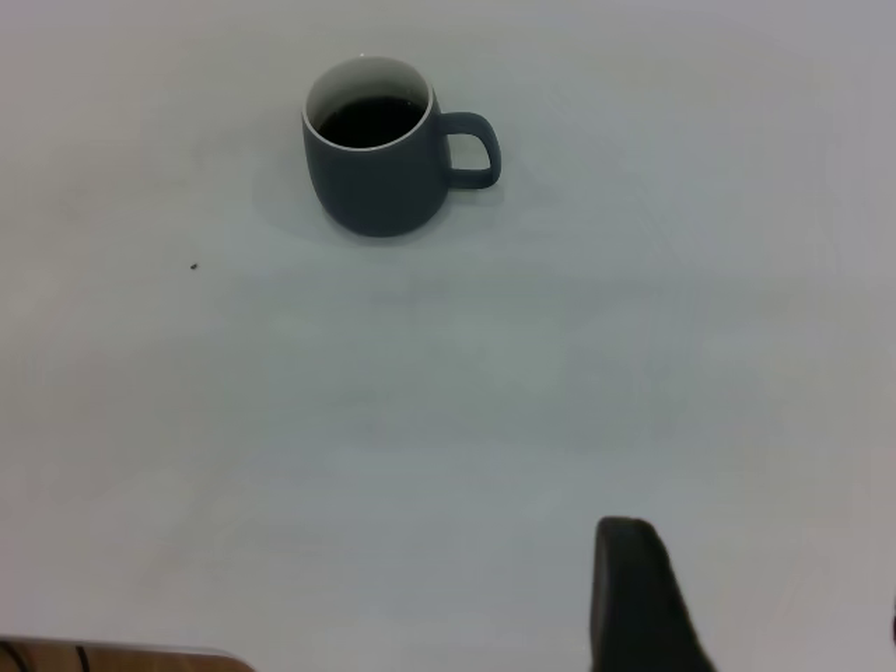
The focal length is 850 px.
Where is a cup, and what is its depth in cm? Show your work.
Location: (381, 189)
Endpoints: (346, 61), (435, 214)
Apparent span = √((435 - 346)² + (214 - 61)²) = 177 px
Real span ≈ 11.4 cm
Depth = focal length · real span / apparent span = 850 · 11.4 / 177 = 54.7 cm
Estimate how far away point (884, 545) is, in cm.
46.2
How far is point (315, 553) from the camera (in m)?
0.47
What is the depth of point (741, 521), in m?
0.47
